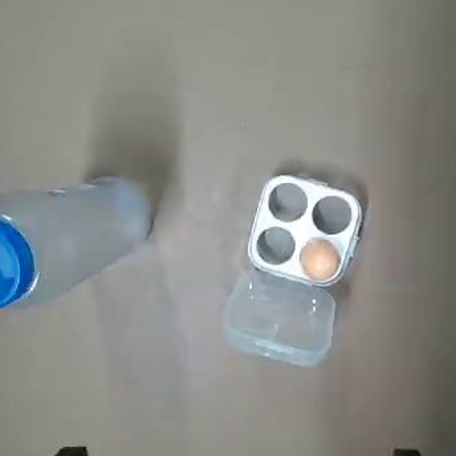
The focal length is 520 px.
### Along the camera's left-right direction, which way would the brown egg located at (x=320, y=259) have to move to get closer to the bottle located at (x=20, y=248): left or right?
left

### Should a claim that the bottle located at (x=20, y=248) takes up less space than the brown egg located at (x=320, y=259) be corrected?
yes

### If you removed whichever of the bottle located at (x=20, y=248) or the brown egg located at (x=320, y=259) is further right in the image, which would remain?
the bottle

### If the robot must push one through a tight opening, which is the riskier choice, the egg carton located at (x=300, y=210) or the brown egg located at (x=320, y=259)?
the egg carton

